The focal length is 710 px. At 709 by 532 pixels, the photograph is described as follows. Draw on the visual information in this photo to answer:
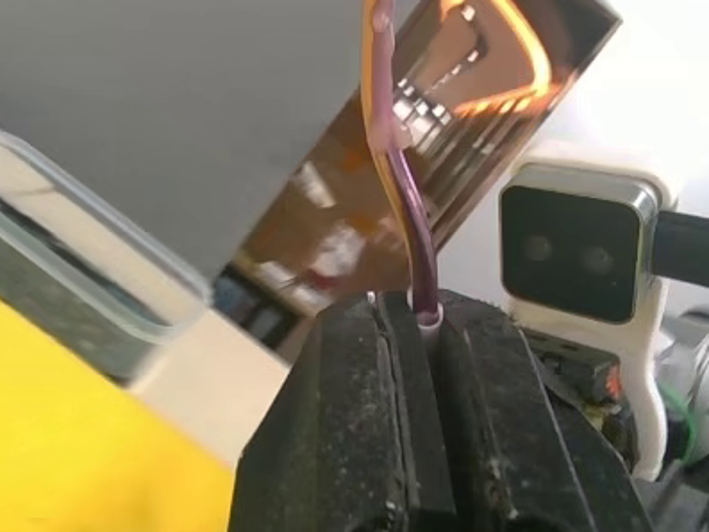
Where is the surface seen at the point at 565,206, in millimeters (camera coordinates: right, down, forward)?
(58, -16, 197)

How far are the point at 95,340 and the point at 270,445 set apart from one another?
1.250 feet

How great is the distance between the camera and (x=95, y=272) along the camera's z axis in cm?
49.5

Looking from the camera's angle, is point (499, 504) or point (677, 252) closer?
point (499, 504)

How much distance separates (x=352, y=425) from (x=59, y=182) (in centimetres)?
53.4

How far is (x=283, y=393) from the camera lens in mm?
72

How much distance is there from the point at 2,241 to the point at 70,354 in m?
0.08

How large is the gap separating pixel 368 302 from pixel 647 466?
16.8cm

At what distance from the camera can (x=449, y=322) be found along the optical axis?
0.08 m

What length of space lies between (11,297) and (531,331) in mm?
325

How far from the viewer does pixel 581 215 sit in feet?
0.64

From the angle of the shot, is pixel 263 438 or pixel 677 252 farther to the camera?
pixel 677 252

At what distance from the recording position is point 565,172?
0.661 ft

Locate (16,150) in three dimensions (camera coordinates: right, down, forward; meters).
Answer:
(-0.256, -0.087, 0.531)

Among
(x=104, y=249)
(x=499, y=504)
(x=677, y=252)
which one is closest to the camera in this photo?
(x=499, y=504)

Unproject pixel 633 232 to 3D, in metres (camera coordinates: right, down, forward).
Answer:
(0.075, -0.009, 0.191)

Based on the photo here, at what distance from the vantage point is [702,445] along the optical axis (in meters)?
0.30

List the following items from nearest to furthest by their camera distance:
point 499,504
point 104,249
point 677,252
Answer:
point 499,504
point 677,252
point 104,249

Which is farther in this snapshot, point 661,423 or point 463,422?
point 661,423

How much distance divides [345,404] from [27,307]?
1.319ft

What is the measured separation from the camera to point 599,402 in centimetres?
20.6

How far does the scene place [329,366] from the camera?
2.78 inches

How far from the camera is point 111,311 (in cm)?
42.0
